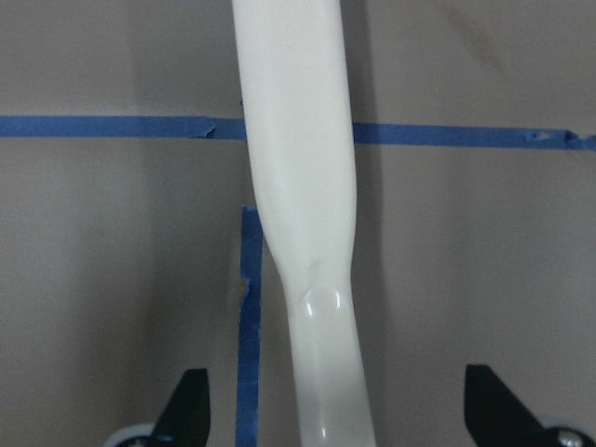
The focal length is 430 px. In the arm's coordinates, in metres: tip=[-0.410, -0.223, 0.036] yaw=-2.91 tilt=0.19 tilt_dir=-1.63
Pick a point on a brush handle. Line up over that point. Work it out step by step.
Brush handle: pixel (289, 41)
Going straight down, the gripper lands at: (332, 375)
Offset right in the image ≈ -0.015 m
Offset up in the image ≈ 0.123 m
Image right, in the arm's axes = (cos(yaw), sin(yaw)) = (cos(-2.91), sin(-2.91)) = (-0.973, -0.230)
Image up, in the arm's axes = (-sin(yaw), cos(yaw)) = (0.230, -0.973)
Move = offset right × image right + offset up × image up = -0.015 × (-0.973, -0.230) + 0.123 × (0.230, -0.973) = (0.043, -0.116) m
Goal = tip + move = (-0.410, -0.223) + (0.043, -0.116) = (-0.367, -0.339) m
Distance to move = √(0.043² + (-0.116)²) = 0.124 m
Lined up before the move (within 0.02 m)? 0.124 ≥ 0.02, so no
